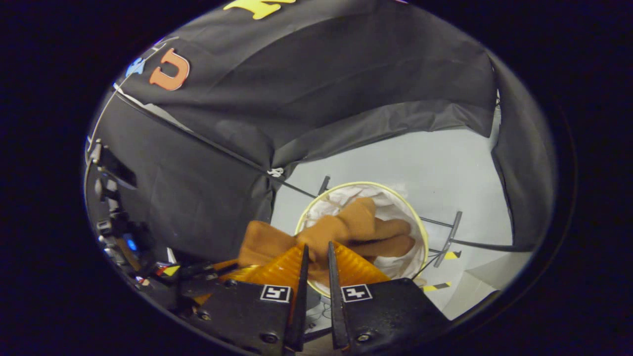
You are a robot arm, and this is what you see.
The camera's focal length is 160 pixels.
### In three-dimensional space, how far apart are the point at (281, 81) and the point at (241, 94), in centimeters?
About 20.7 centimeters

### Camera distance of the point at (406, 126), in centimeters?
About 76.4 centimeters

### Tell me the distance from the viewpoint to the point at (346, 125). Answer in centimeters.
About 87.8 centimeters

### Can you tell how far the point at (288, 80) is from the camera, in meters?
About 0.532 meters

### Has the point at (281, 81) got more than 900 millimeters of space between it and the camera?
No

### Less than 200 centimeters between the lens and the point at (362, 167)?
Yes

